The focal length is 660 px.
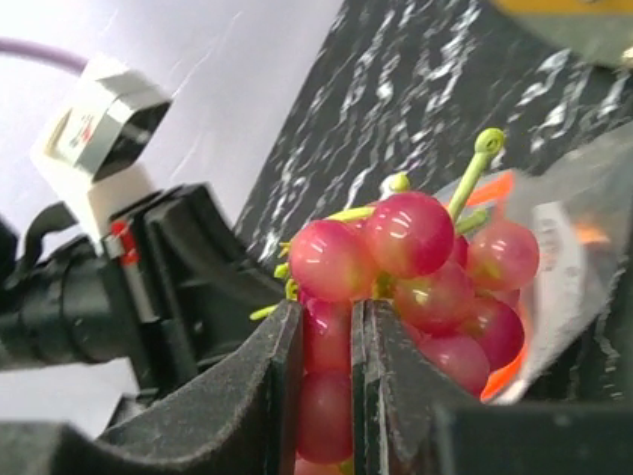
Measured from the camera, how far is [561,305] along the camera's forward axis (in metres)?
0.337

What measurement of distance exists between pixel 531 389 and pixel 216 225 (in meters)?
0.275

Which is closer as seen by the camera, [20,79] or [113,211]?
[113,211]

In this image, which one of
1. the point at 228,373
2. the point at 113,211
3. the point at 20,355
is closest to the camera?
the point at 228,373

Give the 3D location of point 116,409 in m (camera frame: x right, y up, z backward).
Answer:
(-0.260, -0.225, -0.877)

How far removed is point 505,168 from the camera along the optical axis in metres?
0.569

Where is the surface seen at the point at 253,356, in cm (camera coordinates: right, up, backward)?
(-1.0, -1.9, -10.5)

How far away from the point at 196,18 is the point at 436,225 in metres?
0.756

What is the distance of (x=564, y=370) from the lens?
453 mm

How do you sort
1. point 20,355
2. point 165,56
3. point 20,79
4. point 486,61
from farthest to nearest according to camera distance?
point 165,56 > point 20,79 > point 486,61 > point 20,355

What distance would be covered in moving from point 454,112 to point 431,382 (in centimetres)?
58.6

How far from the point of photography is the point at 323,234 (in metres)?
0.144

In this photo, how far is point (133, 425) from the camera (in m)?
0.079

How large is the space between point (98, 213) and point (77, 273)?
44mm

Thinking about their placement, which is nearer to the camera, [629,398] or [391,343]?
[391,343]

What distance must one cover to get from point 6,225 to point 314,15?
2.223ft

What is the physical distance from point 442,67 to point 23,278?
1.624 feet

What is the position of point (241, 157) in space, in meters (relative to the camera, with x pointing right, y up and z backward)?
(-0.099, 0.108, -0.897)

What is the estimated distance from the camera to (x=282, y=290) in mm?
321

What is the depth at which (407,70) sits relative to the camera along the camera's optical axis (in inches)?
28.75

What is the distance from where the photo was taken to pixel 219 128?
87.3 centimetres

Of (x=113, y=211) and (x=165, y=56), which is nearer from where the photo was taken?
(x=113, y=211)

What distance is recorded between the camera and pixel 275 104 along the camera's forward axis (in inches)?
35.45
